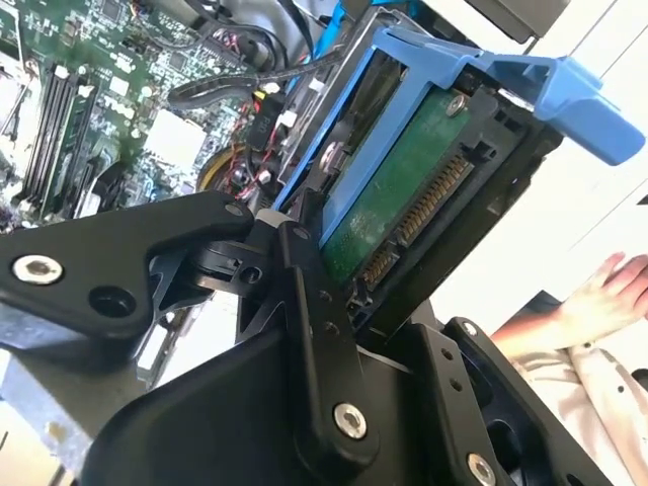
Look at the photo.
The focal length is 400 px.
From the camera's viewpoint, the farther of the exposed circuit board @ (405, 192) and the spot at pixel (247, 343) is the exposed circuit board @ (405, 192).
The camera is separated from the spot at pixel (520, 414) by 0.10 m.
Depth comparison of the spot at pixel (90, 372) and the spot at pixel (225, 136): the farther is the spot at pixel (225, 136).
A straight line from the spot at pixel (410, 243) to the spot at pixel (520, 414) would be 0.05 m long.
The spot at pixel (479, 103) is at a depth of 0.09 m.
